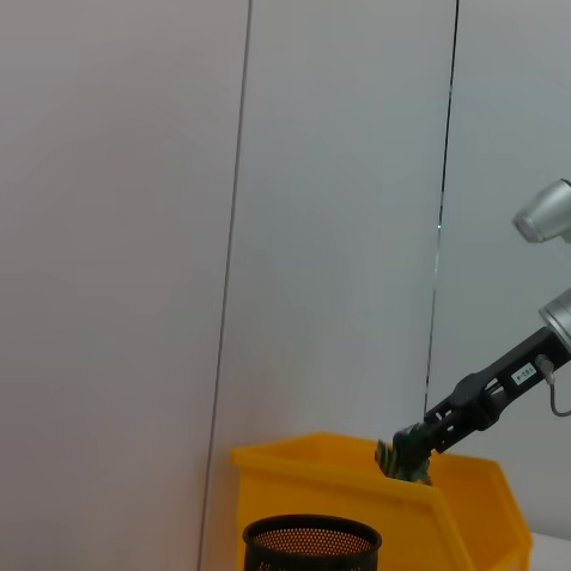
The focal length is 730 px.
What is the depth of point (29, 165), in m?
0.470
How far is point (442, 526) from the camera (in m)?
0.509
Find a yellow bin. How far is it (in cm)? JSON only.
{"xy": [450, 544], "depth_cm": 50.6}
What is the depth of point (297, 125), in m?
0.711
